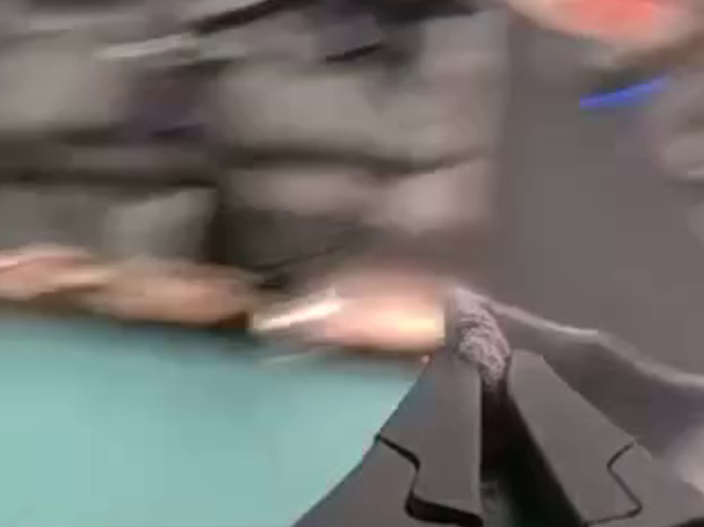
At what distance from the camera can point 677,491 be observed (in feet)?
0.207

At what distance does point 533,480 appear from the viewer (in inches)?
2.83

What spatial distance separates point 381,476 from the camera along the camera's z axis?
66mm

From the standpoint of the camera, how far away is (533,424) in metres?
0.077

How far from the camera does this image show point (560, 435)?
7.4cm

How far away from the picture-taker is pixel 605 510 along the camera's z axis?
2.35 inches

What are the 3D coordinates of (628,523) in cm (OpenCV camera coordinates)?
(2.2, 2.1, 5.7)

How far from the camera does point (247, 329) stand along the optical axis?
2.829 ft

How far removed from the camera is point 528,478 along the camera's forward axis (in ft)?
0.242

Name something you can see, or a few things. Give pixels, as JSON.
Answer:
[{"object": "cloth", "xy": [648, 394]}, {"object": "towel", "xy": [471, 322]}]

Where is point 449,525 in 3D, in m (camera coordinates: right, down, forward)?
(0.008, 0.021, 0.058)
